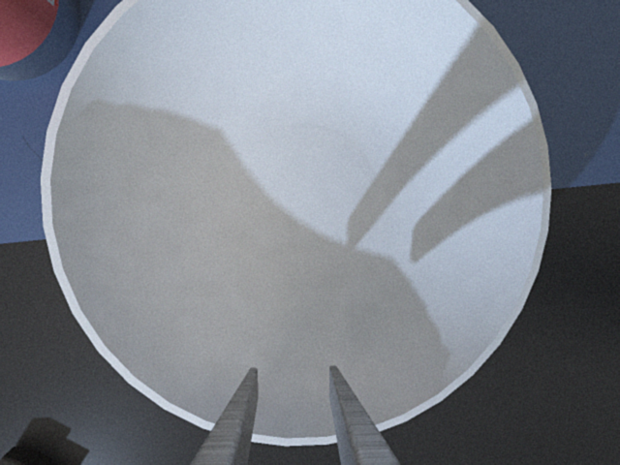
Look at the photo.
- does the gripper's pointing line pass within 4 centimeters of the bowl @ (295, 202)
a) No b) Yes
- a
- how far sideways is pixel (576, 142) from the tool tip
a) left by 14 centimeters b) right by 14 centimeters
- b
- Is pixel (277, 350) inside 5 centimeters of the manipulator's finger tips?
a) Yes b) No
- a
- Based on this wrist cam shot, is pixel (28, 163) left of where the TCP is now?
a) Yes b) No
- a
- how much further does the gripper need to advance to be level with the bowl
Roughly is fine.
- 3 centimeters
